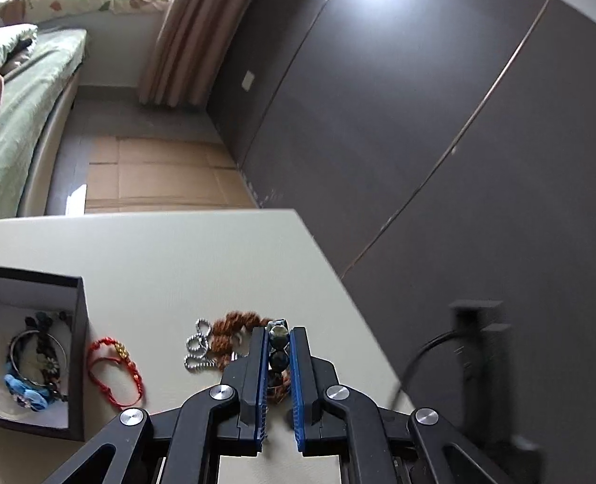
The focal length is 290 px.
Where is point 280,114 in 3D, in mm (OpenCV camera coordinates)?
(-62, -496, 1050)

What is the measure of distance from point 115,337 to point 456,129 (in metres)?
0.71

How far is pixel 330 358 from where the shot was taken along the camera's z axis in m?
0.29

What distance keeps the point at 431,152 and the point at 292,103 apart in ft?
1.92

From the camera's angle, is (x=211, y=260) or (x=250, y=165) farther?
(x=250, y=165)

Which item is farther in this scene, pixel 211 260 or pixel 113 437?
pixel 211 260

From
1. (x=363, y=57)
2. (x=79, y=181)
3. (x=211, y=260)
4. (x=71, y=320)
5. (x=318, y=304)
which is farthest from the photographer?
(x=79, y=181)

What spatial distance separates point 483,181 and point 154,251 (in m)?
0.61

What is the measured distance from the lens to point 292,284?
344 millimetres

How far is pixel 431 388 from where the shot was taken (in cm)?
60.1

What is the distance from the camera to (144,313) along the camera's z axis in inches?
9.14

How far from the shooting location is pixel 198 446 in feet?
0.16

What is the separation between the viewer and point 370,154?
75.0 centimetres

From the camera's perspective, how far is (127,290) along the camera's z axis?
238mm

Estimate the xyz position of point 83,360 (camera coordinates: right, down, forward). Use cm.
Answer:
(-17.2, 9.4, 17.3)

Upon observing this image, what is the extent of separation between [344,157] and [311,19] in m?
0.62

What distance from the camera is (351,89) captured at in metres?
0.78

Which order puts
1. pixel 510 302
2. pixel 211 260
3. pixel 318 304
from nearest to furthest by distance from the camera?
pixel 211 260 < pixel 318 304 < pixel 510 302

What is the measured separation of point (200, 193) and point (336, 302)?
2.902 feet

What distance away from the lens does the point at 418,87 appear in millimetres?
614

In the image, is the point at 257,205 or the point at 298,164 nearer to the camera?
the point at 298,164

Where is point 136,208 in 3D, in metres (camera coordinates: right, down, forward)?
(-0.548, -0.123, 0.878)
